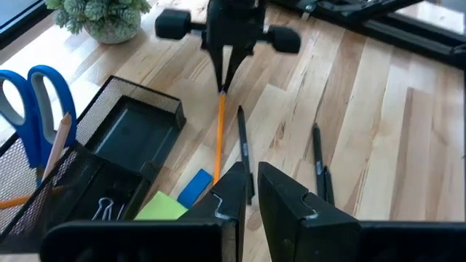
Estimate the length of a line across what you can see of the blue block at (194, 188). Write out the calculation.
Real span: about 5.1 cm
Endpoints: (181, 205), (208, 172)
Span in the image = sqrt((208 - 181)^2 + (205 - 172)^2) = 43 px
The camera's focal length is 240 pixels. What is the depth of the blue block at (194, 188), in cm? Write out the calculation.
Distance = focal length * real span / span in the image = 240 * 5.1 / 43 = 28.5 cm
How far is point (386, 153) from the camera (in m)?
0.341
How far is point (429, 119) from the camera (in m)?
0.375
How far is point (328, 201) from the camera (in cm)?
29.9
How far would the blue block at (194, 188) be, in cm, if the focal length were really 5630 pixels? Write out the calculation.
Distance = focal length * real span / span in the image = 5630 * 5.1 / 43 = 667.7 cm
